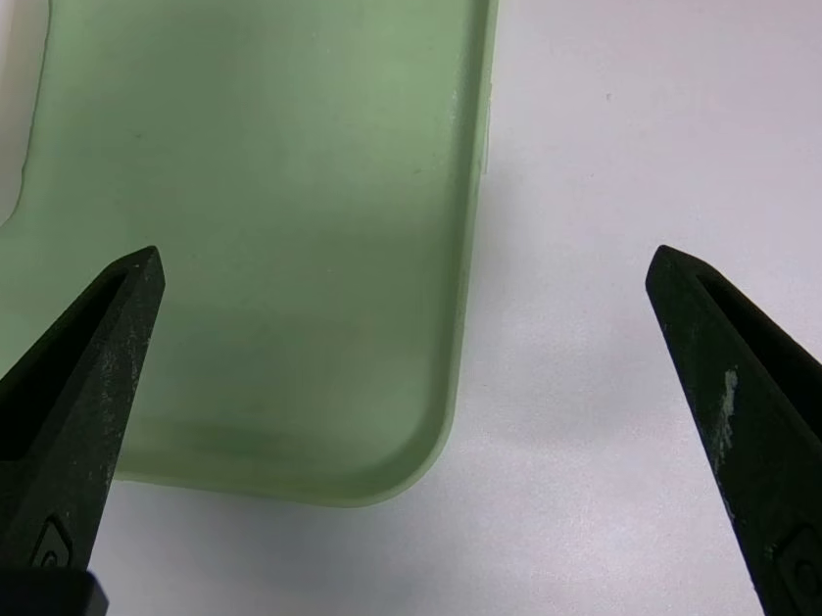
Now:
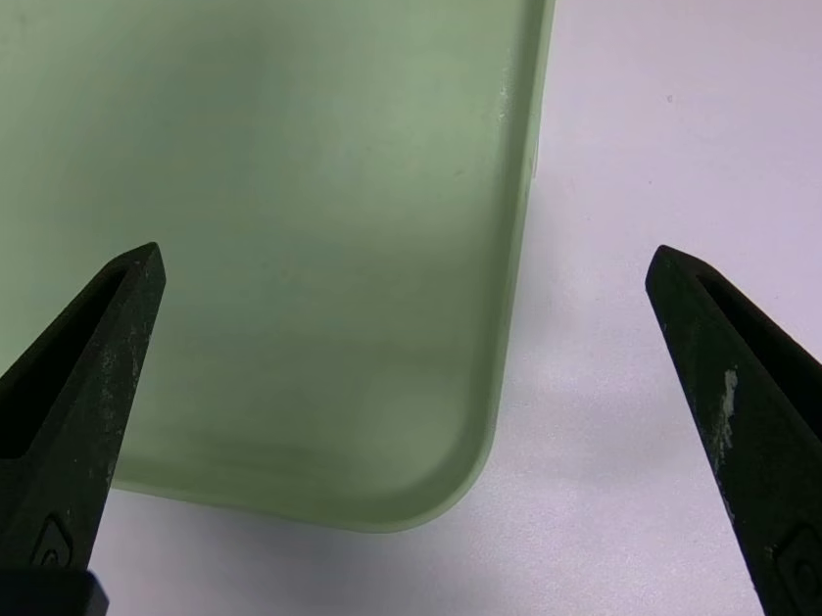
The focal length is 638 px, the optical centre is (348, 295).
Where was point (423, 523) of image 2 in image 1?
[393, 496]
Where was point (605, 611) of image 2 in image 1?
[562, 569]
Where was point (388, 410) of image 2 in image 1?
[357, 394]
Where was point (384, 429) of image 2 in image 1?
[354, 411]
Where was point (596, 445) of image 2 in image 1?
[549, 418]
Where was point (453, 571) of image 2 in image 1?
[422, 539]
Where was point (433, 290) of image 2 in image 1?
[395, 281]
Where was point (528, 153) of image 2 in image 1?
[478, 151]
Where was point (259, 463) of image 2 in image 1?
[240, 448]
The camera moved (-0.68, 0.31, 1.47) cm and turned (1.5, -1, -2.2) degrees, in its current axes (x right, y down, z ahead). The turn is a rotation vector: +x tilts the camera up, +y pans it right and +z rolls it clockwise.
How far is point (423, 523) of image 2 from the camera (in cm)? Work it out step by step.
Same point in image 1: (393, 496)
Lens distortion: small
Without the rotation = (393, 496) rotated by (-1.5, 1, 2.2) degrees = (396, 517)
Disparity in x = 396 - 423 = -27 px
Pixels from centre = 396 - 348 = 48 px
Depth = (focal length × move right - pixels from centre × move ahead) / disparity = (638 × (-0.68) - 48 × 1.47) / (-27) = (-433.84 - 70.56) / (-27) = -504.4 / (-27) = 18.7 cm
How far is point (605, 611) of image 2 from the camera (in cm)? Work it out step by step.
Same point in image 1: (562, 569)
Lens distortion: small
Without the rotation = (562, 569) rotated by (-1.5, 1, 2.2) degrees = (566, 599)
Disparity in x = 566 - 605 = -39 px
Pixels from centre = 566 - 348 = 218 px
Depth = (focal length × move right - pixels from centre × move ahead) / disparity = (638 × (-0.68) - 218 × 1.47) / (-39) = (-433.84 - 320.46) / (-39) = -754.3 / (-39) = 19.3 cm
